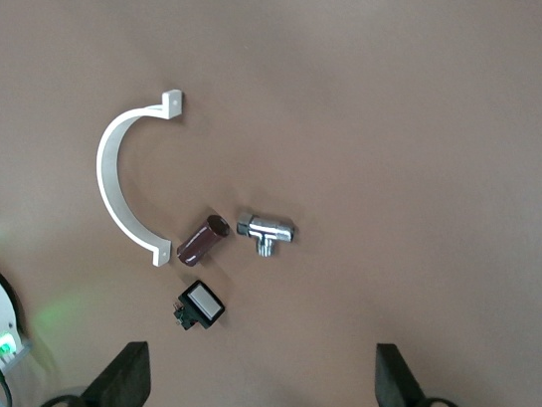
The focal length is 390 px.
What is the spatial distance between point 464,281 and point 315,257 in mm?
147

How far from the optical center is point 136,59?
0.409 metres

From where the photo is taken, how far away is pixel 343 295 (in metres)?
0.405

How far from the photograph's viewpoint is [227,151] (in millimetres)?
404

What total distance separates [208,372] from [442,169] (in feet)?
1.272

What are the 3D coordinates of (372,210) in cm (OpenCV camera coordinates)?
(9.8, 0.7, 36.8)

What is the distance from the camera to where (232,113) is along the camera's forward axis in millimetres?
390

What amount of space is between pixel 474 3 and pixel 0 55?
0.506 m

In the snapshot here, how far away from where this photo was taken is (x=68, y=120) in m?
0.465

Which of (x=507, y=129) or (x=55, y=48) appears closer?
(x=507, y=129)

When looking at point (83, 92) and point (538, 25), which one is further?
point (83, 92)

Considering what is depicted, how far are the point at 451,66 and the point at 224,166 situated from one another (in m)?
0.232

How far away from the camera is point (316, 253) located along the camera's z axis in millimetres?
402

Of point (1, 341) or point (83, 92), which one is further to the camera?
point (1, 341)

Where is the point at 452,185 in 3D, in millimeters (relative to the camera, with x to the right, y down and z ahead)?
(162, -16, 336)

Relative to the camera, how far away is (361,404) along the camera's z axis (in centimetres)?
43.8

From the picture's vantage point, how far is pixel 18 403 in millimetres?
694

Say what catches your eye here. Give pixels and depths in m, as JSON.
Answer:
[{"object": "metal fitting", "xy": [265, 233], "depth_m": 0.393}, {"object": "brown cylinder", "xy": [202, 239], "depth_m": 0.415}, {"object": "small black switch", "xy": [199, 305], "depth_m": 0.442}, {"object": "white curved clamp", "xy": [108, 176], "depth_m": 0.450}]
